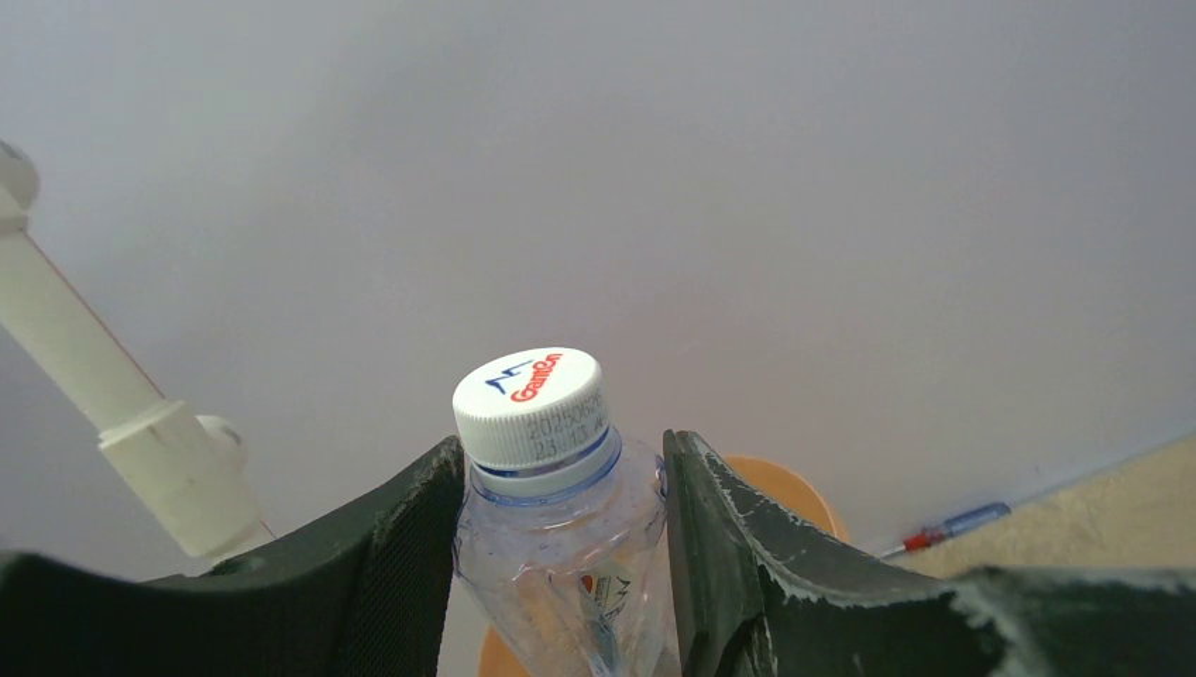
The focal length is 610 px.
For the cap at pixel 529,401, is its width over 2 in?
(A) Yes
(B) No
B
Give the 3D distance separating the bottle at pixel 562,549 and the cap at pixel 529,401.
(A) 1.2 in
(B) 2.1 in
A
